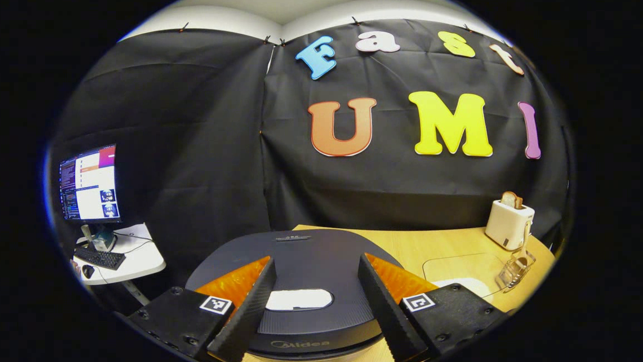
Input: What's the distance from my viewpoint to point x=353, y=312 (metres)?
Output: 0.096
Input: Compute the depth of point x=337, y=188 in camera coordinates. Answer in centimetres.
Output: 73.1
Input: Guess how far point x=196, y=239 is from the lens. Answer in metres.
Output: 0.661
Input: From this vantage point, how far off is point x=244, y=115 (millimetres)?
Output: 815
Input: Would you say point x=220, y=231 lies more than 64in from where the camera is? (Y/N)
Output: N
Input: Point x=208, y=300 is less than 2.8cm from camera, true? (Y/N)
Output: N
